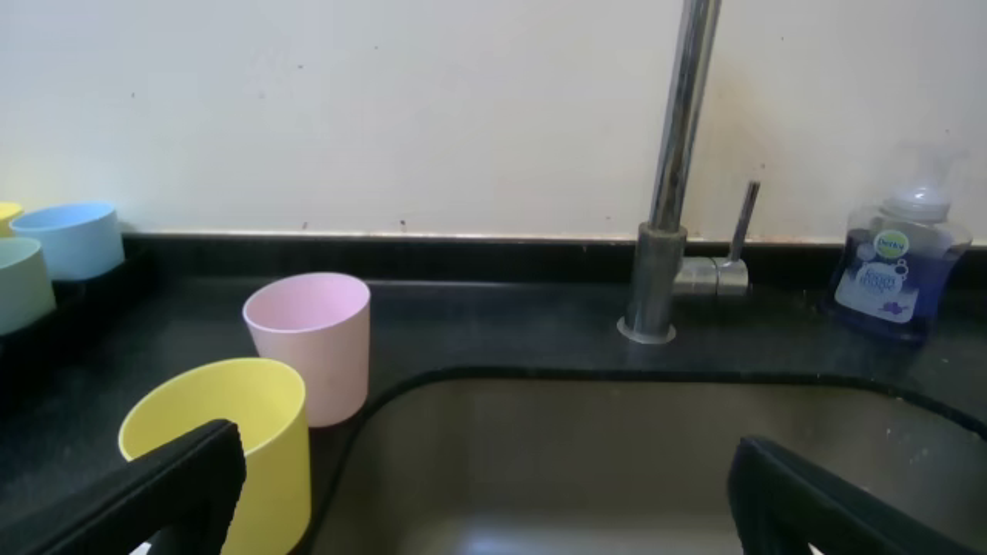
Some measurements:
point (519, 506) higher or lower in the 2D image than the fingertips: Lower
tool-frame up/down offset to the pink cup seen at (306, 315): Down: 114 mm
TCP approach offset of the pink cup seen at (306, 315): 224 mm
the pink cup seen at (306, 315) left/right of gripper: Left
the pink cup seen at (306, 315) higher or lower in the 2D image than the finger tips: Higher
